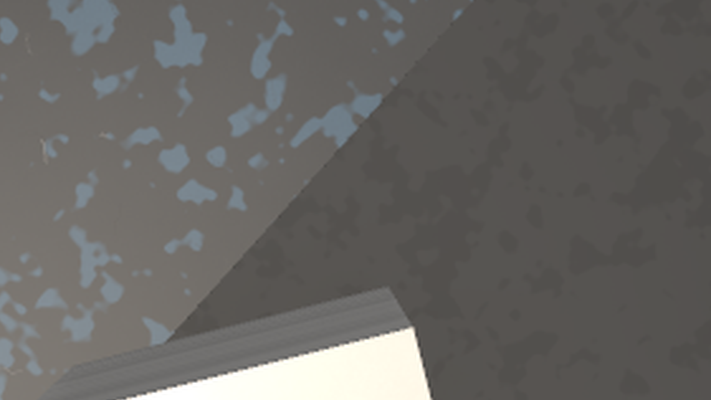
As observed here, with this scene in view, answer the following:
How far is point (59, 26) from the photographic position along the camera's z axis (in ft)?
0.739

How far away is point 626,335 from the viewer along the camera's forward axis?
23.5cm

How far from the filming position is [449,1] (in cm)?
23.0

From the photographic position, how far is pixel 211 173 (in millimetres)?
229

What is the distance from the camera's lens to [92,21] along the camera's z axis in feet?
0.740
